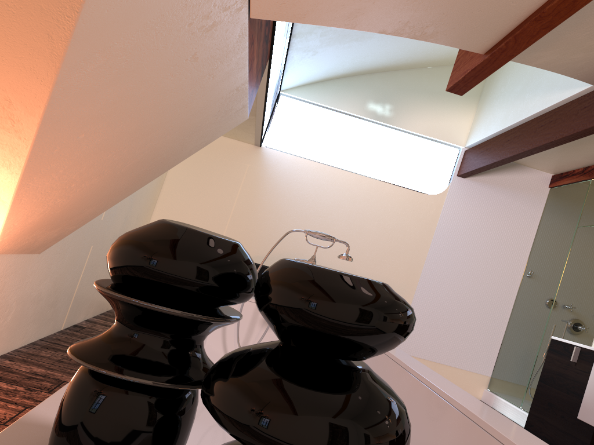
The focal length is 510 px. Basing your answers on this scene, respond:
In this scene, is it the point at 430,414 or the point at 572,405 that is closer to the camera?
the point at 430,414

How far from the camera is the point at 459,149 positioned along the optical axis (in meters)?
5.48

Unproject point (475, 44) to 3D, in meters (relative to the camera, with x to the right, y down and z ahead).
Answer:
(0.82, -0.91, 2.36)

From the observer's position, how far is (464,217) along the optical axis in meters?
5.43

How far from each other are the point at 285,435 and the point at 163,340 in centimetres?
13

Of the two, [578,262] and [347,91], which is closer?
[578,262]

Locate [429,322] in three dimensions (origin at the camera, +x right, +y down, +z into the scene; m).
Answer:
(1.39, 0.83, 5.38)

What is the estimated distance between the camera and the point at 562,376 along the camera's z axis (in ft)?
7.19

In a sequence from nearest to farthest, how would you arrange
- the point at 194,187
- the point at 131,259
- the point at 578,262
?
1. the point at 131,259
2. the point at 578,262
3. the point at 194,187

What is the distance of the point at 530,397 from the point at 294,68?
371 cm

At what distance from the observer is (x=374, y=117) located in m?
5.40

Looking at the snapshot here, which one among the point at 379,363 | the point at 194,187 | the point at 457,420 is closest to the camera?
the point at 457,420

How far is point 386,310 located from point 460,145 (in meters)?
5.51

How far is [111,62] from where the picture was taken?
1.34 m

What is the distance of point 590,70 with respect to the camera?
3.09 metres

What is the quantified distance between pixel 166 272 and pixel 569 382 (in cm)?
222

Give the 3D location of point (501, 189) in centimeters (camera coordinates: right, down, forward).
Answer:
(218, -57, 548)

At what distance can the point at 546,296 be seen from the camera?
195 inches

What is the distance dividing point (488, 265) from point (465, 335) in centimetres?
78

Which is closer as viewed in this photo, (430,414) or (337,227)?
(430,414)

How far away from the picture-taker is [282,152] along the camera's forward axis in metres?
5.30

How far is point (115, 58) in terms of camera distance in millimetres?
1338

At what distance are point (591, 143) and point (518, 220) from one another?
1248 mm
